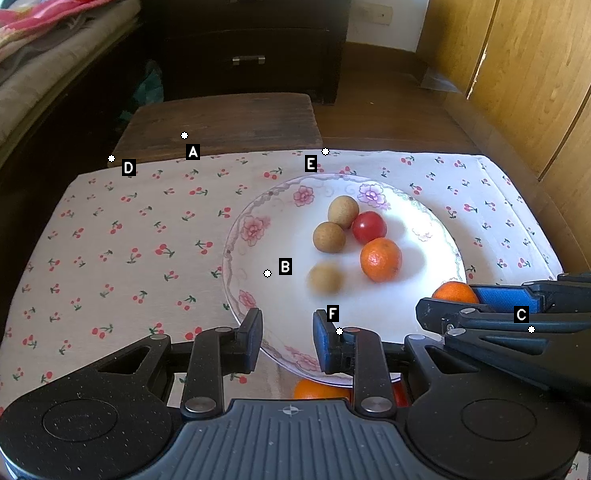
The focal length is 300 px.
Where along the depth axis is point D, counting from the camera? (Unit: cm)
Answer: 32.1
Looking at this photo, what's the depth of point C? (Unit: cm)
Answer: 7.8
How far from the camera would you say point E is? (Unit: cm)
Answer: 33.3
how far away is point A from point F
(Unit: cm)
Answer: 33.1
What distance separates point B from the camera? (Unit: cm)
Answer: 22.7
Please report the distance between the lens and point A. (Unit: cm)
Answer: 34.9
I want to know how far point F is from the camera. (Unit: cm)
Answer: 11.5
